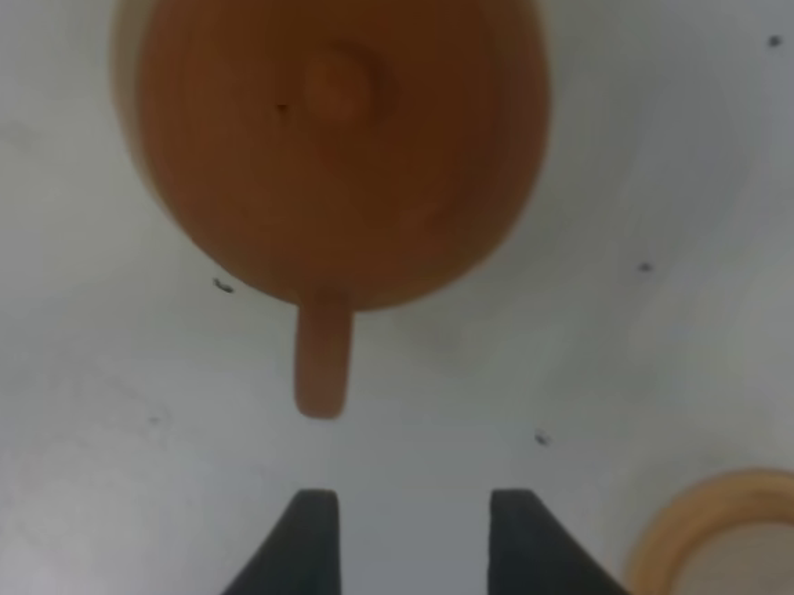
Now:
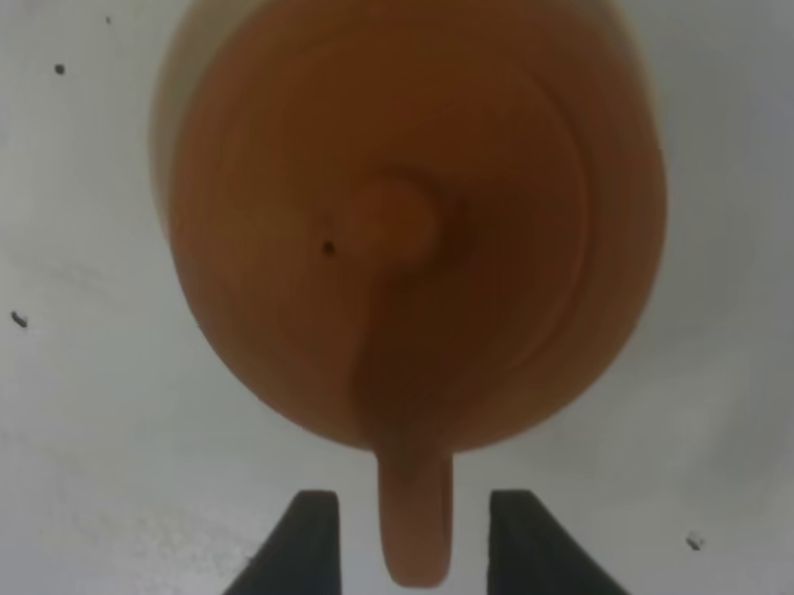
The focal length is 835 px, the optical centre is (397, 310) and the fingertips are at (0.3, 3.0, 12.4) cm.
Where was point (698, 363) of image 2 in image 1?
[560, 280]
